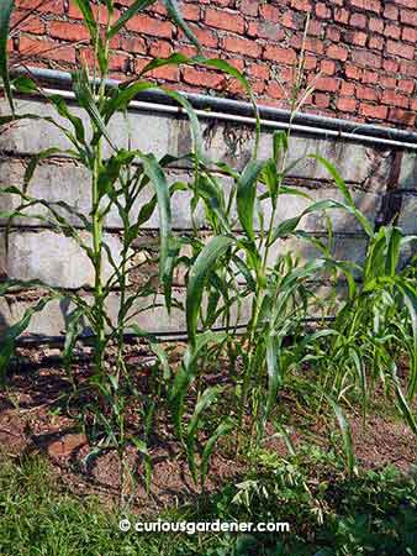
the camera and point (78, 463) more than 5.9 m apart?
nope
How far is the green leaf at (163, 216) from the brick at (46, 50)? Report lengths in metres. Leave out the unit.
1.27
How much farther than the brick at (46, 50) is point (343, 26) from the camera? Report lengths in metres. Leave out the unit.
0.72
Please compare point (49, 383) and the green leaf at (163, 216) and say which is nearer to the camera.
green leaf at (163, 216)
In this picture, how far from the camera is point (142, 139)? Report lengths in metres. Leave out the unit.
3.07
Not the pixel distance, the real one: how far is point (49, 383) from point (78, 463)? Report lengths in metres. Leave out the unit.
0.57
